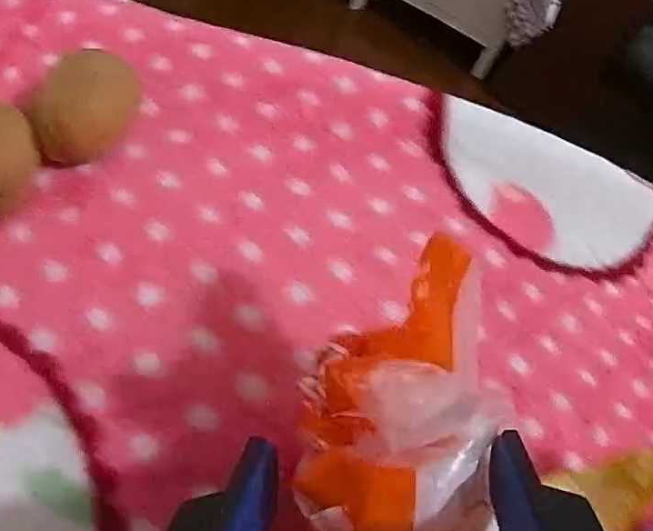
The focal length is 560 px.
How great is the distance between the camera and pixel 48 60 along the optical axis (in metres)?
0.18

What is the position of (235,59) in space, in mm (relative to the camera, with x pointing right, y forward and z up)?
(-36, 201, 78)

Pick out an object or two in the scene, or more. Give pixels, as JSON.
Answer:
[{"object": "crumpled orange-and-clear plastic wrapper", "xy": [391, 434]}]

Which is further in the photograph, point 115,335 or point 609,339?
point 609,339

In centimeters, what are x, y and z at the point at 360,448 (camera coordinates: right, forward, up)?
(0.6, 9.8, -3.3)

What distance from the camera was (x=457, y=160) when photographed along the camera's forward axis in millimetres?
212

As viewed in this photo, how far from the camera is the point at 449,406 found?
100mm

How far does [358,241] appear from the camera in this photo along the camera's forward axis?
17.8 centimetres

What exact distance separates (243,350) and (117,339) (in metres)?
0.03

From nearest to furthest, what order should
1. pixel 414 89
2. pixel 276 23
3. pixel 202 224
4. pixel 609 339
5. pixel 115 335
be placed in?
pixel 115 335
pixel 202 224
pixel 609 339
pixel 414 89
pixel 276 23

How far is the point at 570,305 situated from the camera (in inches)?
7.51

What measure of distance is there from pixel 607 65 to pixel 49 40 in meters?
1.13

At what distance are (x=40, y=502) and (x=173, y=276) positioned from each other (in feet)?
0.23

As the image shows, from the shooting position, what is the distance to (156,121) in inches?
7.21

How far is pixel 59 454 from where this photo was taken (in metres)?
0.12

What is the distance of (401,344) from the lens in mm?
107

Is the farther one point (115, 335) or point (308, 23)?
point (308, 23)

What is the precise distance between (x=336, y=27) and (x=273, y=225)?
3.960ft
